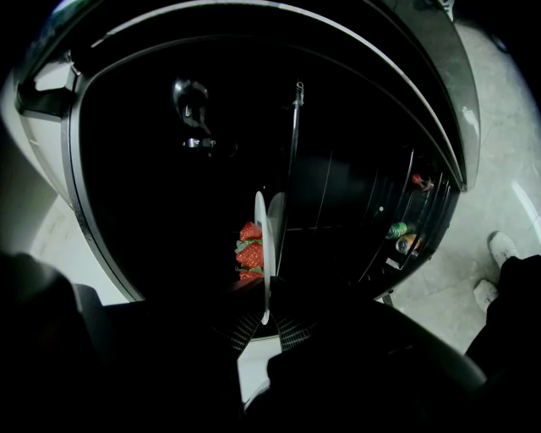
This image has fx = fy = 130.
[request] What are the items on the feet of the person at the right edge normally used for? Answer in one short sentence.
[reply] Shoes are used to protect the feet while walking.
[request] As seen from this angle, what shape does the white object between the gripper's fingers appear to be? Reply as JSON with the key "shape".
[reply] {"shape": "long and thin"}
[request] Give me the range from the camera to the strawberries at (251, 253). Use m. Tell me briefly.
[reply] The strawberries at (251, 253) is at a depth of 0.142m.
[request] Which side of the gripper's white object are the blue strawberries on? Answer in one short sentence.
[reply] The strawberries are red, not blue, and they are on the left side of the white object.
